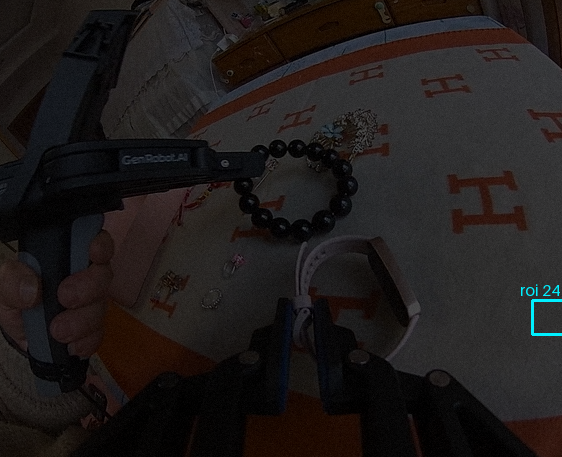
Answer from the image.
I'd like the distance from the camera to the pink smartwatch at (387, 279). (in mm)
around 115 millimeters
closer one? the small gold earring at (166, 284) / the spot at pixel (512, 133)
the spot at pixel (512, 133)
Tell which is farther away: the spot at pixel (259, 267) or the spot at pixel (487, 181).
the spot at pixel (259, 267)
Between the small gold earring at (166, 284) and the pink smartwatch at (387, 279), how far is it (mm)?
around 221 millimeters
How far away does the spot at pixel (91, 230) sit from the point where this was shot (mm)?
around 116 millimeters
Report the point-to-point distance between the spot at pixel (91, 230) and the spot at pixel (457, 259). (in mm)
around 193 millimeters
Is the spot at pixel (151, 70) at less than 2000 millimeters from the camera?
yes
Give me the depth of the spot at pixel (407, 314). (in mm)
around 101 millimeters
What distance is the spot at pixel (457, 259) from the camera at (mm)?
around 114 millimeters
